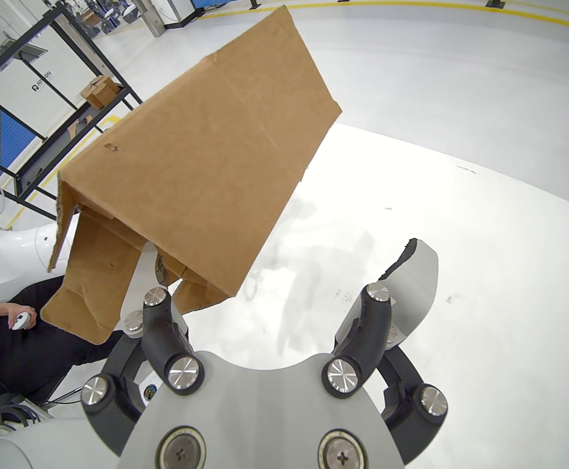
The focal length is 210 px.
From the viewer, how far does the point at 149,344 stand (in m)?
0.072

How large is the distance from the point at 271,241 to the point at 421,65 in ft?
6.245

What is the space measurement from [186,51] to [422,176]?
12.575ft

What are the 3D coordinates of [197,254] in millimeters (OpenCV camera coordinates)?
(-33, 11, 100)

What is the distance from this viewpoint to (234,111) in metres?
0.104

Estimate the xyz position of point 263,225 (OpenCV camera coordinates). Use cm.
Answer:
(-0.3, -0.3, 12.0)

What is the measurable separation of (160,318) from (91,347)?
0.966m

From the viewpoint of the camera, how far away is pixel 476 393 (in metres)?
0.220

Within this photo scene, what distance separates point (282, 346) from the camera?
320mm

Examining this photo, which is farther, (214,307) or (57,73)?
(57,73)

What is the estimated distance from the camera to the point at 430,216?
32.5 cm

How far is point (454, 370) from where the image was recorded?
238 millimetres

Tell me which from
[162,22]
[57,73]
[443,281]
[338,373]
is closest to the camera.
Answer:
[338,373]

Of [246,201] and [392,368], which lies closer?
[392,368]

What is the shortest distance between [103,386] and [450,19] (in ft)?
9.099

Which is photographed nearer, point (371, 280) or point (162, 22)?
point (371, 280)

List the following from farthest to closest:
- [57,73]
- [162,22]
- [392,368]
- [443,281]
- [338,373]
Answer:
[162,22] > [57,73] > [443,281] > [392,368] > [338,373]

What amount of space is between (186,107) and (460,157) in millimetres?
1446

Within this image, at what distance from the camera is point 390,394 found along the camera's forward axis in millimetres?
78

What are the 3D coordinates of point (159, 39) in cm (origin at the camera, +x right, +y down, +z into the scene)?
(-191.1, -350.3, 369.1)

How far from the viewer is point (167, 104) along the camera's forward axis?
89mm

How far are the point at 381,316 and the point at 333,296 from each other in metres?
0.271

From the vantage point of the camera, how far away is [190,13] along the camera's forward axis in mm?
3488
